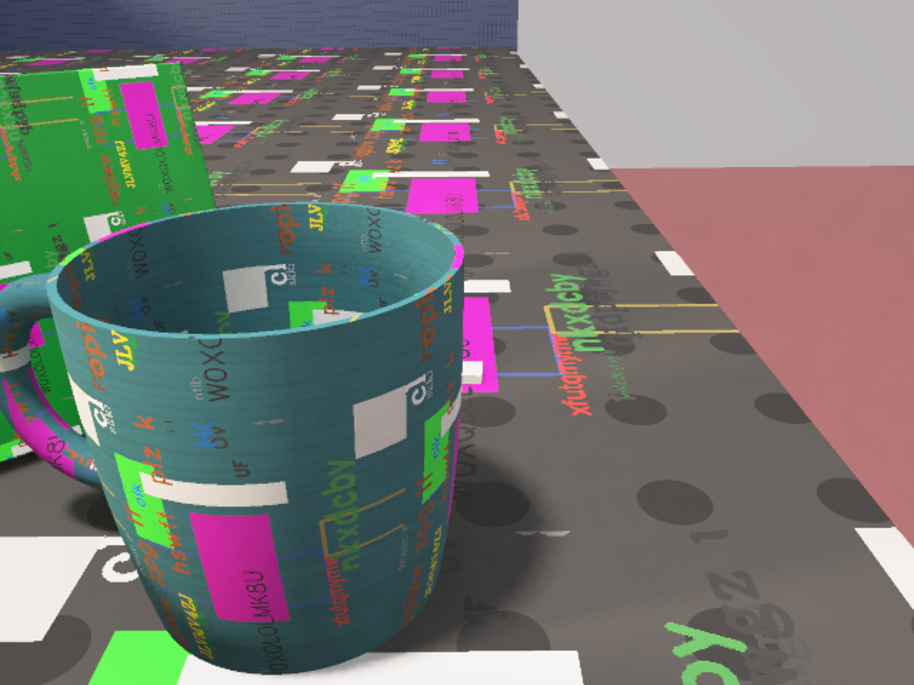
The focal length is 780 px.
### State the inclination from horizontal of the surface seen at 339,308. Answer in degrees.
88

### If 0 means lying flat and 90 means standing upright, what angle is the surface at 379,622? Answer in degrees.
80

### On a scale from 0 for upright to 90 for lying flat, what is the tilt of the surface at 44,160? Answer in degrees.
15

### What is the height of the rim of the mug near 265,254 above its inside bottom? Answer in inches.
3

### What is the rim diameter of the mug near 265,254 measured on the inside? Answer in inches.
3

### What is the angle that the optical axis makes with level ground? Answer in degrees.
25

